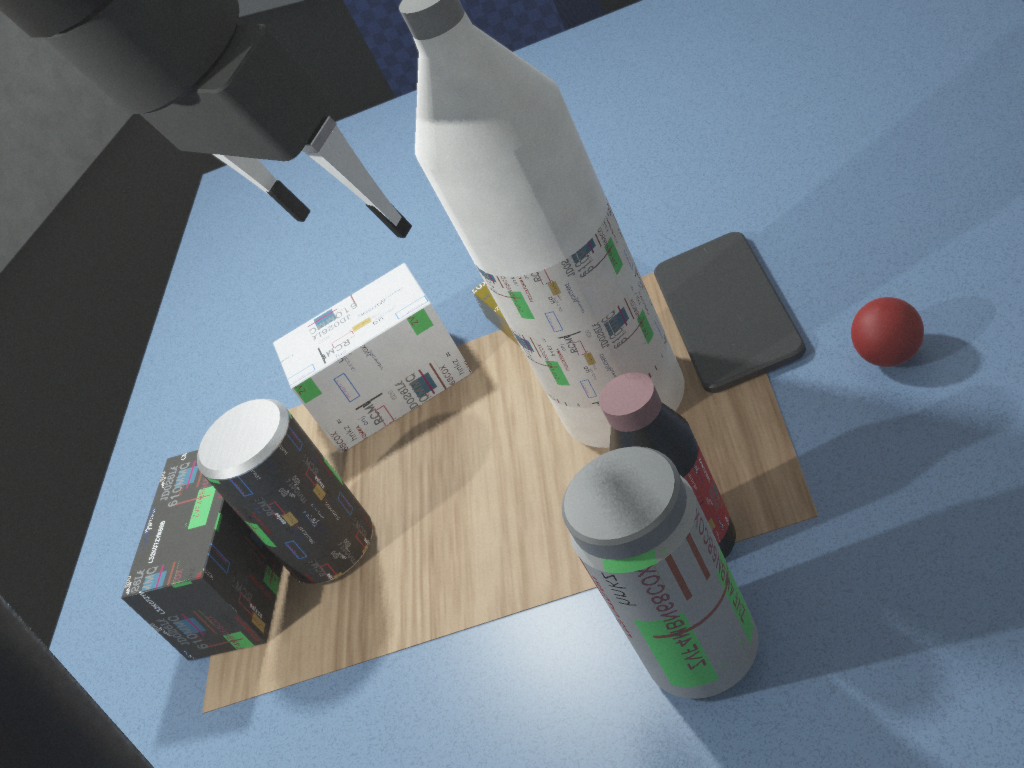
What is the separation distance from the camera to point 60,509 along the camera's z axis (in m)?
2.339

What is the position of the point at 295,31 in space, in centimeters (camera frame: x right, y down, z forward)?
(-67.6, -110.1, 363.9)

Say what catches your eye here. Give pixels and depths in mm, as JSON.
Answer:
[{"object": "box", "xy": [370, 358], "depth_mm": 839}, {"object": "jar", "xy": [661, 571], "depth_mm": 538}]

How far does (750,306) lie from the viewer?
2.612ft

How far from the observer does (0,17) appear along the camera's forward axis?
10.802ft

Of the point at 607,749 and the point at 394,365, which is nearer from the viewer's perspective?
the point at 607,749

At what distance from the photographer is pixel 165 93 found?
1.645 ft

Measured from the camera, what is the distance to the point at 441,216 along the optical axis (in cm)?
105.4

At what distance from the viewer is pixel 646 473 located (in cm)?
54.6

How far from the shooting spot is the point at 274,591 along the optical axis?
0.794 meters

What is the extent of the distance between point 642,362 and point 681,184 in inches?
10.40

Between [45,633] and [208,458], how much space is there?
5.120 feet

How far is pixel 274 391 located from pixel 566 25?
4.174 ft

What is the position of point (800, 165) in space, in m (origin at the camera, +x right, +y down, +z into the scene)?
(0.222, -0.168, 0.897)

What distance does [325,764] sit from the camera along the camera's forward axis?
2.241 ft

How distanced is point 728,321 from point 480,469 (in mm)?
198

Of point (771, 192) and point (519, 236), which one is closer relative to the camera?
point (519, 236)

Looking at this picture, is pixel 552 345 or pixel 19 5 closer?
pixel 19 5
